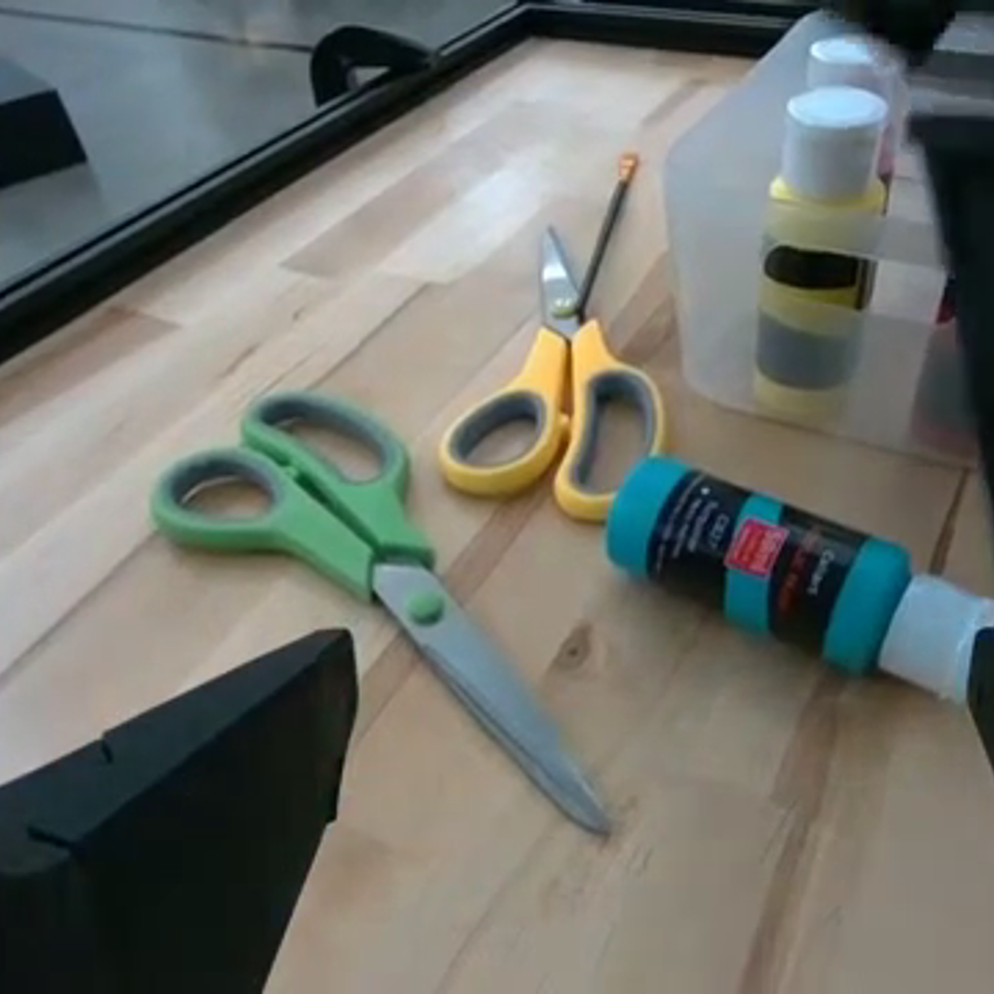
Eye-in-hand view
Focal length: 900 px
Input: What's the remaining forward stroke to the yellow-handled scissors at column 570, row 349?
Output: 9.7 inches.
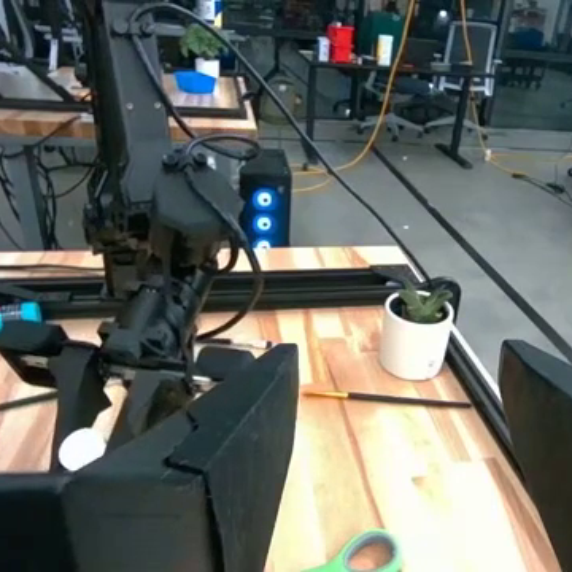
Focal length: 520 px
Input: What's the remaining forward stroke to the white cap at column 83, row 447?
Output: 7.0 inches.
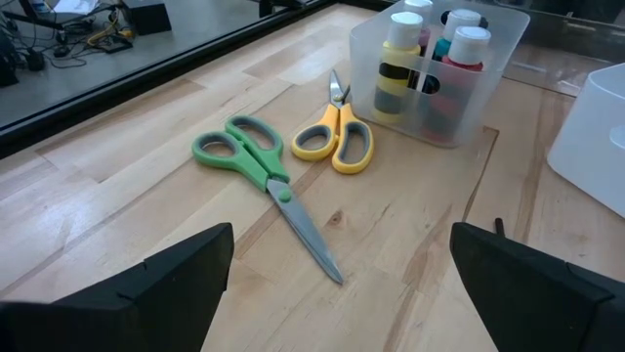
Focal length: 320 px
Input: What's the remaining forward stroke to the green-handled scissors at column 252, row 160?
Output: 6.6 inches.
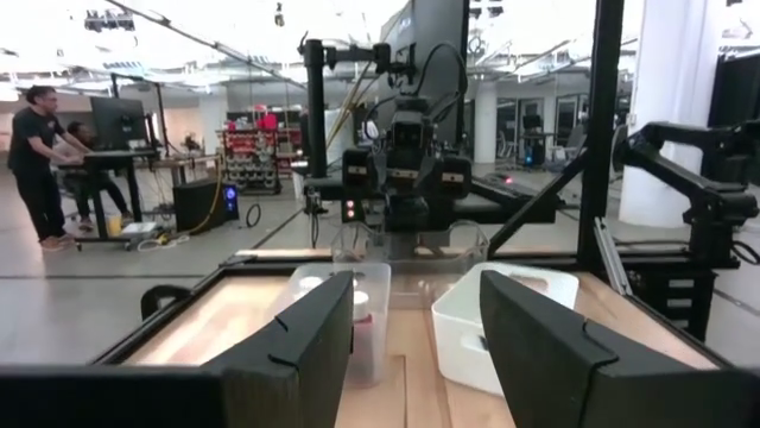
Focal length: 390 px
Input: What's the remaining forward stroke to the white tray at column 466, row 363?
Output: 9.8 inches.
